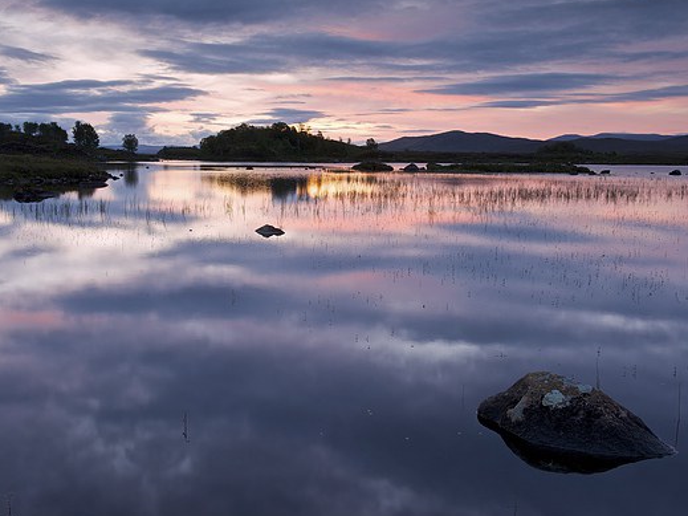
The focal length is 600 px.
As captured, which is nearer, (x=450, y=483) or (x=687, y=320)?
(x=450, y=483)

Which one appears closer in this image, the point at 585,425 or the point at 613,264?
the point at 585,425

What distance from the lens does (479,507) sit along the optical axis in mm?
7834

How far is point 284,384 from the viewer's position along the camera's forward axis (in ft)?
37.7

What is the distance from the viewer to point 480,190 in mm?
56877

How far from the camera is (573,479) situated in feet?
28.0

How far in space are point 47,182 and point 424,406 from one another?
66.1m

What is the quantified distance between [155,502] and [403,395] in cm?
484

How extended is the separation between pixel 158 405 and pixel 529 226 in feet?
87.5

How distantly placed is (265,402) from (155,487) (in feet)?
9.75

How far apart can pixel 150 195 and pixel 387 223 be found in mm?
26611

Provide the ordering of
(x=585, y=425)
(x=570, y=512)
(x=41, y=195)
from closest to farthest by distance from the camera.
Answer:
(x=570, y=512) → (x=585, y=425) → (x=41, y=195)

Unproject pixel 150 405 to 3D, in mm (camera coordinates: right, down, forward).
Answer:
(-3361, 2554, 10299)

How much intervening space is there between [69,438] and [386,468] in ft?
15.9

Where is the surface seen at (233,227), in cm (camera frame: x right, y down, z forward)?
(-586, -162, 3172)

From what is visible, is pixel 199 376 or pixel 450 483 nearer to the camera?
pixel 450 483

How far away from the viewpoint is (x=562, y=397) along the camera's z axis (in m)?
9.50

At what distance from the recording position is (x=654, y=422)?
402 inches

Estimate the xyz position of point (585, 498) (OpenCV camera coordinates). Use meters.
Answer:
(3.21, 3.20, 8.12)

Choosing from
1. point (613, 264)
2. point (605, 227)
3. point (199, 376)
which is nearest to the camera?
point (199, 376)

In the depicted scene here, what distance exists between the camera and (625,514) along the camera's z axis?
25.7ft

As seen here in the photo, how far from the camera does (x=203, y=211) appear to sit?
39.2m

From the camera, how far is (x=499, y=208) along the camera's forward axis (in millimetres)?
40977
